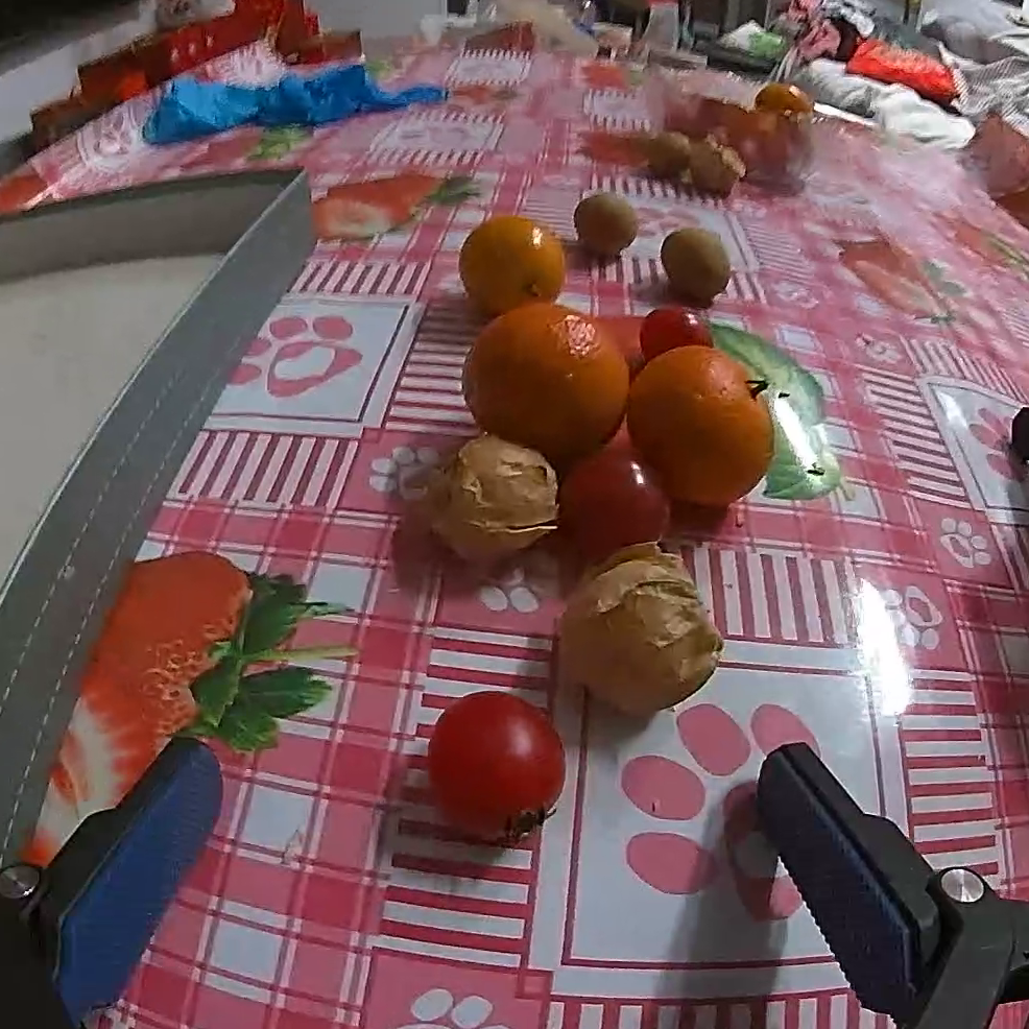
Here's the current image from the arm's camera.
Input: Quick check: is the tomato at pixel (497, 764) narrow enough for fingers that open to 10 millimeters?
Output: No
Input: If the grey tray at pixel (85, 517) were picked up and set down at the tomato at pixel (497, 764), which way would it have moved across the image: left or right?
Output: Right
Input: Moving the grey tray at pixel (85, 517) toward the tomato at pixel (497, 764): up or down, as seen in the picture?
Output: Down
